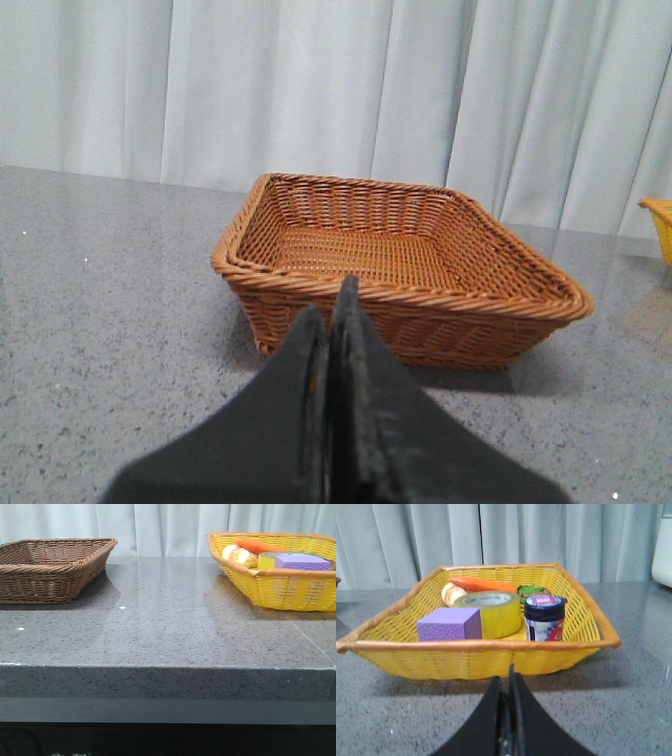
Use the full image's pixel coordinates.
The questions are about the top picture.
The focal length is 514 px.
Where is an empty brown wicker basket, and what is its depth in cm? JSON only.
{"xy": [404, 268], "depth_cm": 50.3}
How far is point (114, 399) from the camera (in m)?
0.279
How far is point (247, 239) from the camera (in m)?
0.396
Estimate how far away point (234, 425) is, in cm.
7.0
